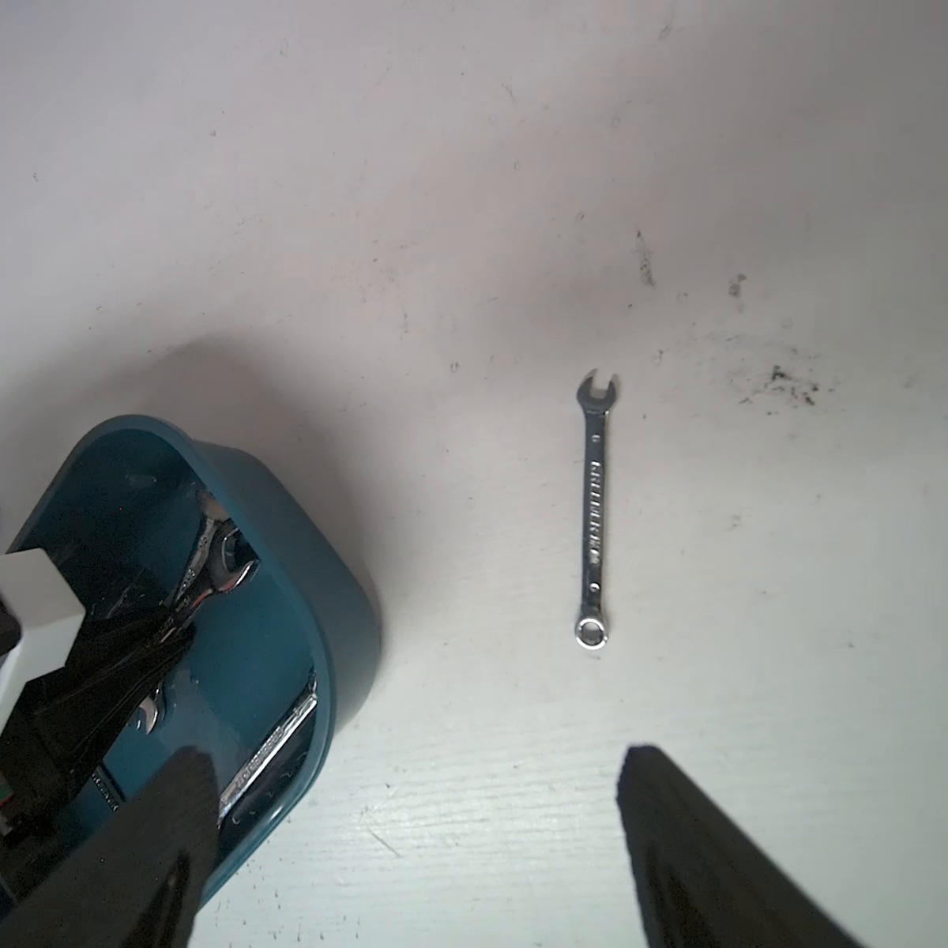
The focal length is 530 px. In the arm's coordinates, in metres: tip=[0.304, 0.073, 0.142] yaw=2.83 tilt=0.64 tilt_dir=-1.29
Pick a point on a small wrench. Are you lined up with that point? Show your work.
Small wrench: pixel (592, 623)
Where the gripper would land, going straight down: (539, 620)
Error right in the image ≈ 0.022 m
Error up in the image ≈ 0.001 m
Image right, in the arm's axes = (cos(yaw), sin(yaw)) = (cos(2.83), sin(2.83)) = (-0.952, 0.307)
Image up, in the arm's axes = (-sin(yaw), cos(yaw)) = (-0.307, -0.952)
Move = error right × image right + error up × image up = 0.022 × (-0.952, 0.307) + 0.001 × (-0.307, -0.952) = (-0.021, 0.006) m
New position = tip + move = (0.304, 0.073) + (-0.021, 0.006) = (0.283, 0.079) m
Distance to move = √((-0.021)² + 0.006²) = 0.022 m
Lined up (within 0.02 m)? 0.022 ≥ 0.02, so no
